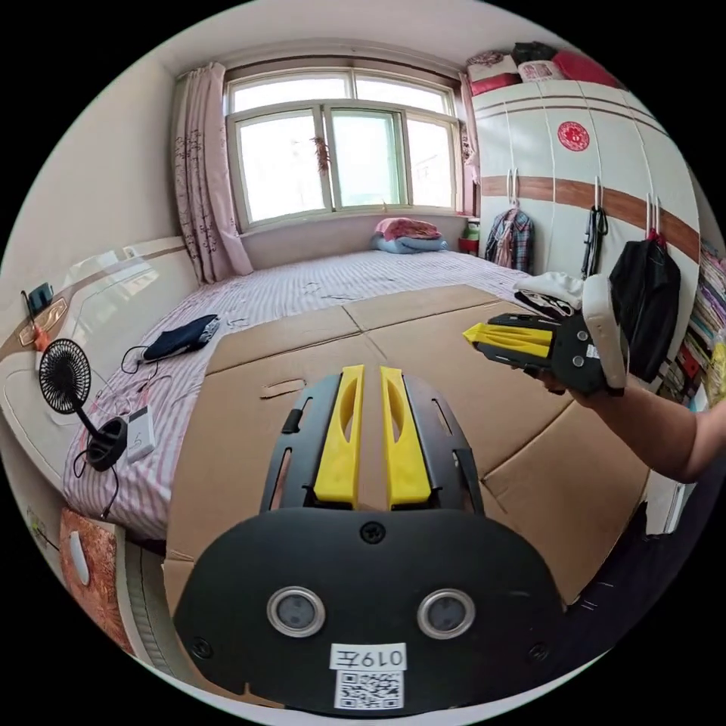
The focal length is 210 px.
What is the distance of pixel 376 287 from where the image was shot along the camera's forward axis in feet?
4.014

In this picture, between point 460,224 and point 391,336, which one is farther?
point 460,224

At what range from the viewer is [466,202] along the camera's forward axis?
265.9cm

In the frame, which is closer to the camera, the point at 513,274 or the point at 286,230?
the point at 513,274

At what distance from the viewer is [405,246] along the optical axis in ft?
6.775

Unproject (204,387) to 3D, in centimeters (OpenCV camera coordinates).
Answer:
(-50.7, 5.9, 55.6)

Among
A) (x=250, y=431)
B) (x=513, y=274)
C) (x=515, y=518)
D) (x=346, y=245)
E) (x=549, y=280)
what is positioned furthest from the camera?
(x=346, y=245)

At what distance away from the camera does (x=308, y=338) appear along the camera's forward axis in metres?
0.727

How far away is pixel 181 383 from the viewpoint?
1.967 feet

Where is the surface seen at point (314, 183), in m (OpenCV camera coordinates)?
(-0.660, -2.414, 2.107)

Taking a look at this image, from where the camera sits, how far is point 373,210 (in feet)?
7.849

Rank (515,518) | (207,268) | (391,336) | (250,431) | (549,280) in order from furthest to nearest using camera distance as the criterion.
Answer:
(207,268)
(549,280)
(391,336)
(250,431)
(515,518)

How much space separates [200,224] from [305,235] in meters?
1.236

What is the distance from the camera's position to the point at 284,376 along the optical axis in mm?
573

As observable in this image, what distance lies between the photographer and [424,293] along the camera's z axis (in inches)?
39.94

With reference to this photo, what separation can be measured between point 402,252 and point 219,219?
6.569 feet

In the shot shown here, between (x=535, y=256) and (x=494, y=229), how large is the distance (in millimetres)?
634

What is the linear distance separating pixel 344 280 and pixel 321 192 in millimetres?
1946

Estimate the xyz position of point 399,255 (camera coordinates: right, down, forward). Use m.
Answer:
(0.354, -1.181, 2.023)

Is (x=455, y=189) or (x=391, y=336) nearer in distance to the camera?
(x=391, y=336)

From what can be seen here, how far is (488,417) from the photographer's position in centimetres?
40.0

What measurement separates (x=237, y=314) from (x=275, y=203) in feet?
6.943

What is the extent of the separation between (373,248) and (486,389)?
2.564 meters
